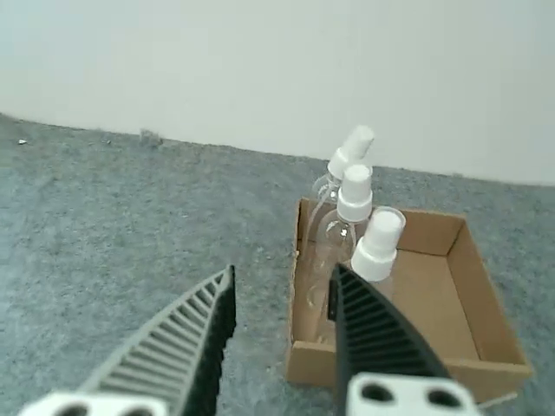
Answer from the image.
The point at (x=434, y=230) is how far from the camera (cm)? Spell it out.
forty-six centimetres
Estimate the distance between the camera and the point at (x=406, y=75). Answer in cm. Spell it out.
fifty-four centimetres
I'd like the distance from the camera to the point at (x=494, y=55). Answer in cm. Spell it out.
fifty centimetres
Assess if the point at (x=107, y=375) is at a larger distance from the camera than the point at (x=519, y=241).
no
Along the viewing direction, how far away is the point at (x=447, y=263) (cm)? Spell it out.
forty-seven centimetres
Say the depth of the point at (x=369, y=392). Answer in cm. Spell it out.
eight centimetres
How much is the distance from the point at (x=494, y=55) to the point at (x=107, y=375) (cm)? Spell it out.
fifty-eight centimetres
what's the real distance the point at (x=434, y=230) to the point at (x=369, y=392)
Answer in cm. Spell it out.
forty-two centimetres
